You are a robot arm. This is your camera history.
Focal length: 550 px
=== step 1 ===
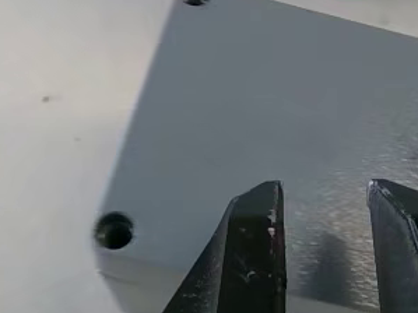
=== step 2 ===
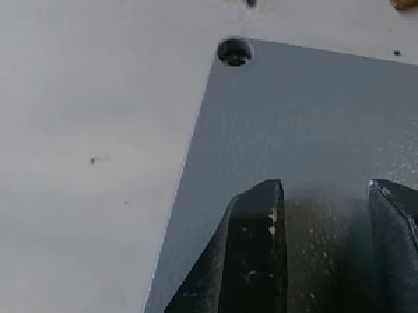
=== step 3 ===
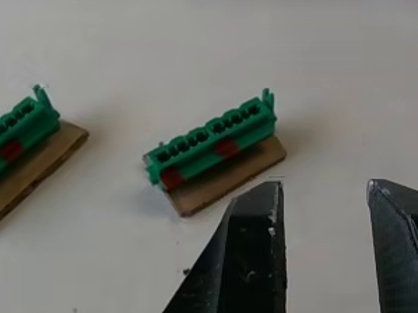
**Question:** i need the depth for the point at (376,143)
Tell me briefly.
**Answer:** 0.20 m from the camera.

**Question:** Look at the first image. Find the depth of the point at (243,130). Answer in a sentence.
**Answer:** Its depth is about 0.12 m.

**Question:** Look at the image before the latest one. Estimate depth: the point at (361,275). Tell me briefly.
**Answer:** Roughly 0.10 m from the viewpoint.

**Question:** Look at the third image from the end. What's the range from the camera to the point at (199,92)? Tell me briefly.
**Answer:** 0.13 m, roughly.

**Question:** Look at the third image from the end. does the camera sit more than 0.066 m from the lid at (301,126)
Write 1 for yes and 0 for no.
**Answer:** 1

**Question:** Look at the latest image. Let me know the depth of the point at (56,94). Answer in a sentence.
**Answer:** It's roughly 0.23 m from the lens.

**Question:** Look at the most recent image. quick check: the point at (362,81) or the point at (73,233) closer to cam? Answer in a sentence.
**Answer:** The point at (73,233) is in front.

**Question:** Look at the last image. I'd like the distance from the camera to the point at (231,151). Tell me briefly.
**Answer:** 0.19 m, roughly.

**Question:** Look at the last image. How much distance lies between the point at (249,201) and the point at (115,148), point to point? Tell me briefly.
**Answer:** Roughly 0.13 m.

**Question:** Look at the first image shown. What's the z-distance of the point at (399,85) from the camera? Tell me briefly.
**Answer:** Around 0.13 m.

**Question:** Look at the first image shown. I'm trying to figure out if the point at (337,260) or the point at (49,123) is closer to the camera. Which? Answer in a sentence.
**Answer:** That's the point at (337,260).

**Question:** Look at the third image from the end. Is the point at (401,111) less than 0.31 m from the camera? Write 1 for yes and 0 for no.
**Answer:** 1

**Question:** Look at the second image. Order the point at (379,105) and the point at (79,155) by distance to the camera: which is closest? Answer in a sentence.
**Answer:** The point at (379,105) sits closer.

